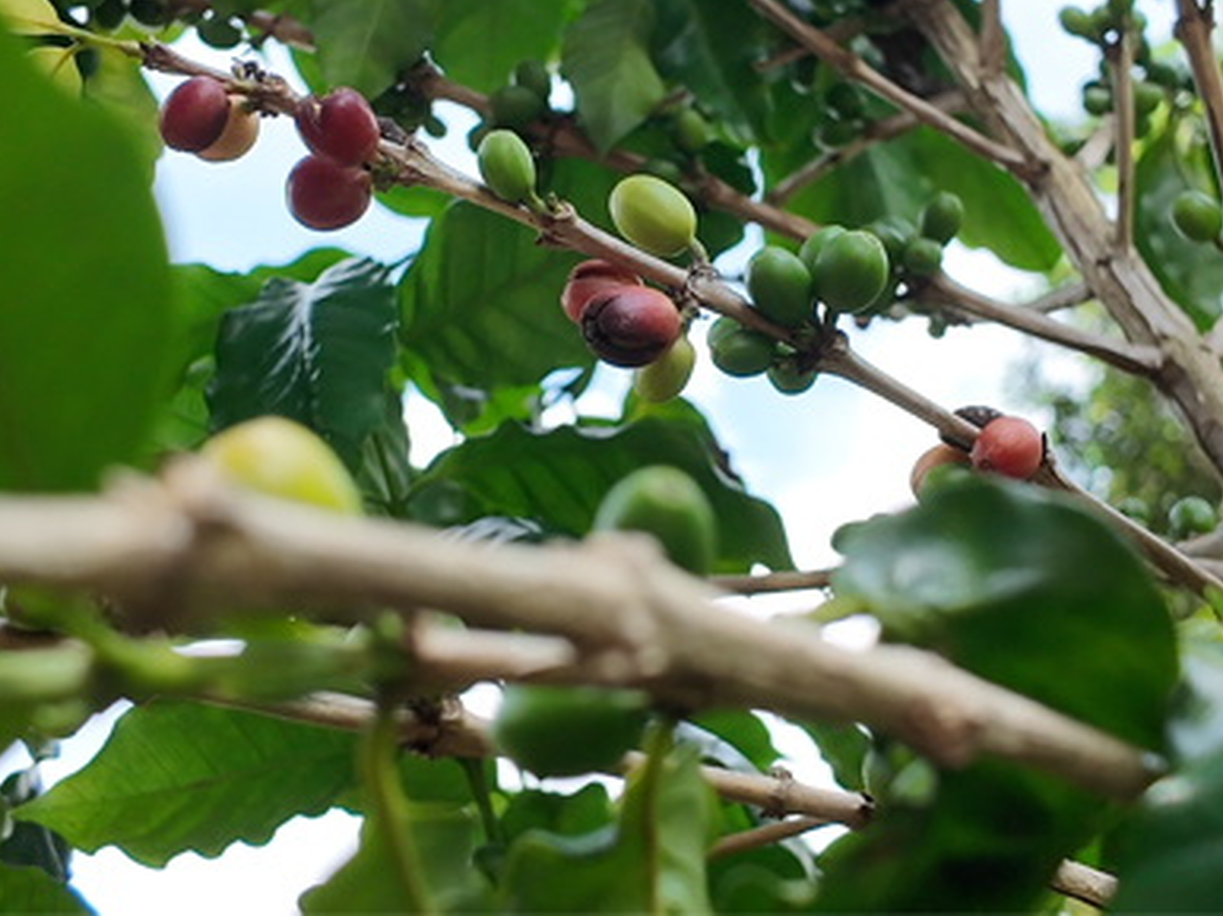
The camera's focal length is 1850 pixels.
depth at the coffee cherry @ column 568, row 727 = 7.4 in.
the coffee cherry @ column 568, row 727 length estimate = 0.6 in.
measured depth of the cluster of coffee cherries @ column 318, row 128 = 11.3 in.
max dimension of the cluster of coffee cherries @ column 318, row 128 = 1.3 in.
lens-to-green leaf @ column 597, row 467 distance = 15.1 in.
